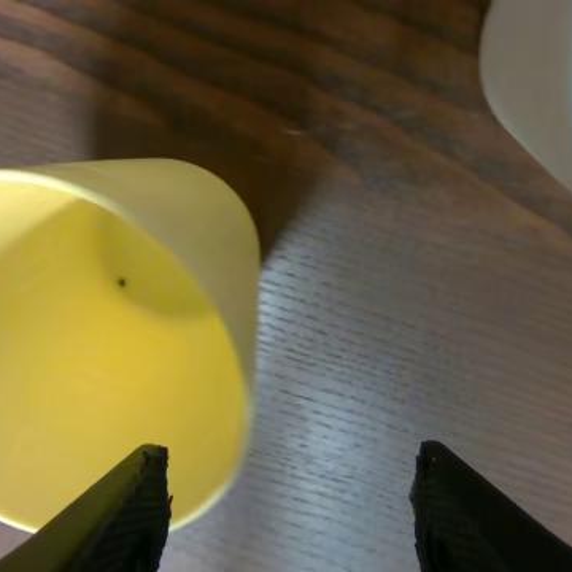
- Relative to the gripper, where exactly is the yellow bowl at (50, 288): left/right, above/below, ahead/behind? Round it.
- 6 cm left, 1 cm up, 6 cm forward
